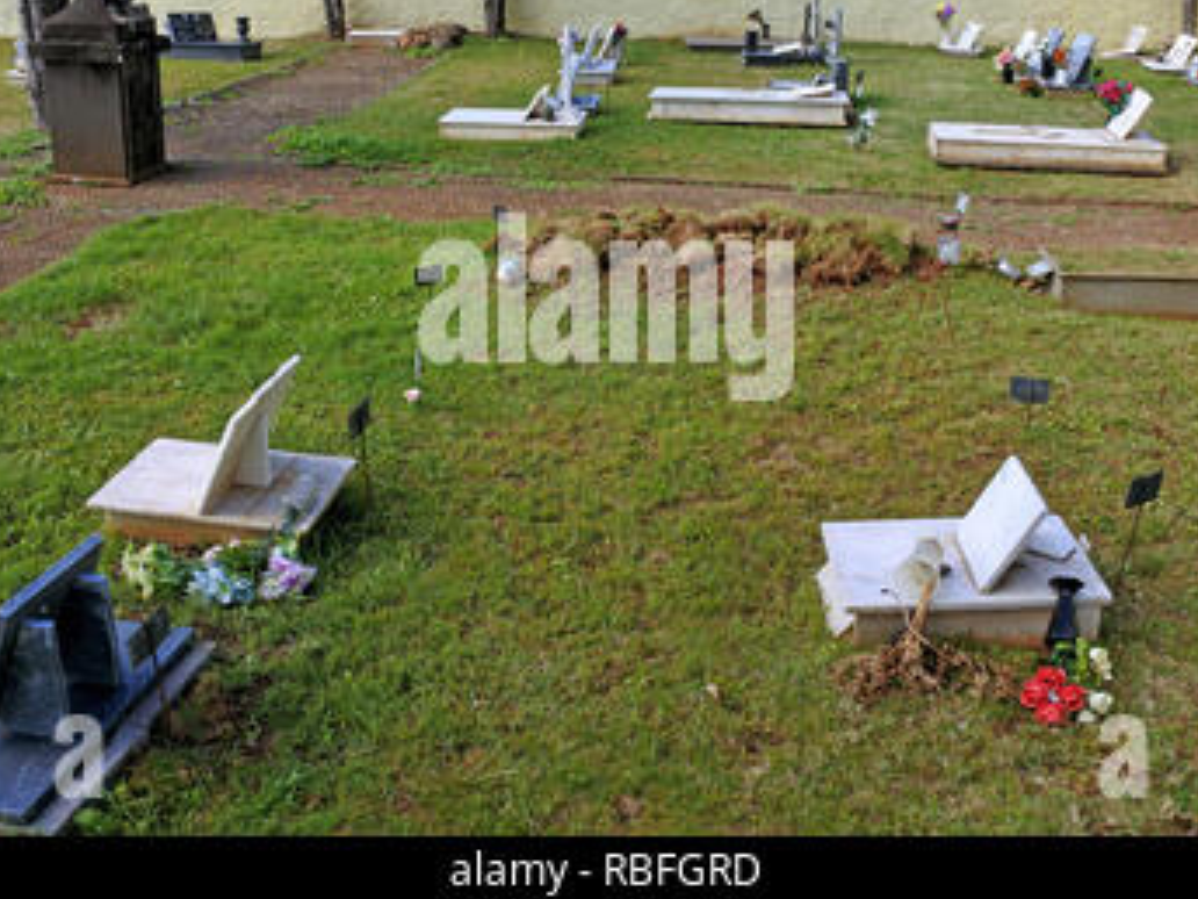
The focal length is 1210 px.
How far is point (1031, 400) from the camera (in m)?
5.516
